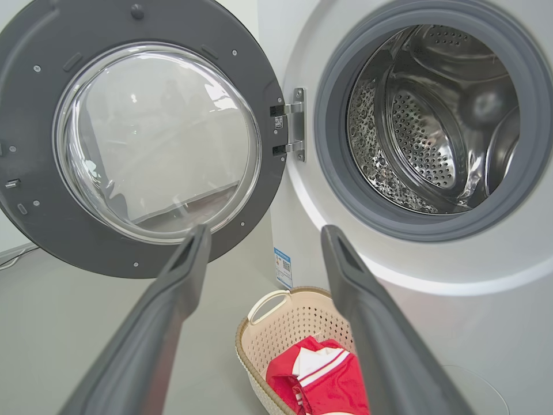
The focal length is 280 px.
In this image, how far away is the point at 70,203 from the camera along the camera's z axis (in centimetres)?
37.5

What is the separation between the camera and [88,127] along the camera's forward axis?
1.104ft

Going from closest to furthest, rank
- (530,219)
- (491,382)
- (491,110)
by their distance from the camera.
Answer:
(530,219) → (491,382) → (491,110)

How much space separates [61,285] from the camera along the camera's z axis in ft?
2.707

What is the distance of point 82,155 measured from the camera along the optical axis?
33.4 cm

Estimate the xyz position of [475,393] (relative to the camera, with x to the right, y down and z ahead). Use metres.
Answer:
(0.314, 0.292, 0.435)

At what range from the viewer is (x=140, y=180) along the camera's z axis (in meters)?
0.368

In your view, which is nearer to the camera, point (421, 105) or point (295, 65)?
point (295, 65)

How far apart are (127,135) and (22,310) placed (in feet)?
2.502

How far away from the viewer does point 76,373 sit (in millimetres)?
552

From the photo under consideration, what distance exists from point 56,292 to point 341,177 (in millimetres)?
895

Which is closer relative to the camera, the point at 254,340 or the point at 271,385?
the point at 271,385

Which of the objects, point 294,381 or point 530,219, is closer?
point 530,219

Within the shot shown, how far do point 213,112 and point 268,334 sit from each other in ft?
1.391

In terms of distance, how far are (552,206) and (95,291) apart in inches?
39.90

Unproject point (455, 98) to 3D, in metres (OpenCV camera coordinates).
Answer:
(0.405, -0.247, 0.678)

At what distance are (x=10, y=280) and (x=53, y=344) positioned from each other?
1.401 feet

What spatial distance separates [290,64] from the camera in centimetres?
52.1

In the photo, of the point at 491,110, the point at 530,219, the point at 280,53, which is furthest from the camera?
the point at 491,110

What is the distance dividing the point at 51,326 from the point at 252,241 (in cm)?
65.9

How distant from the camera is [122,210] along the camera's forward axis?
36.3 cm

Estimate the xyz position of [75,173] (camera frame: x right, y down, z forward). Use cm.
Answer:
(-25.3, -4.5, 33.7)

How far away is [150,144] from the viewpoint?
0.365 meters
